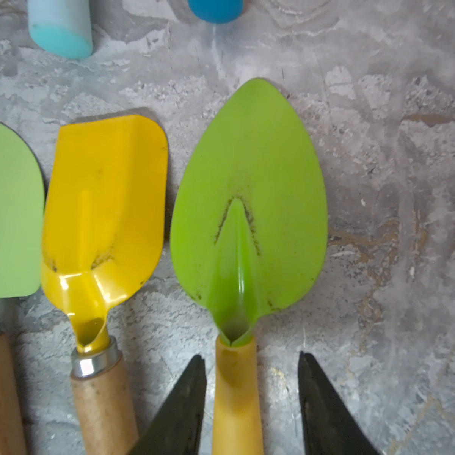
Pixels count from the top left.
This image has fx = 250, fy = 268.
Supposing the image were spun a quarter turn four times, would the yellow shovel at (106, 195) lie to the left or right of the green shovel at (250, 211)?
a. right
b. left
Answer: b
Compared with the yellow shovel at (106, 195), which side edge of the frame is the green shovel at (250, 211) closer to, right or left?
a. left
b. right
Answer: b
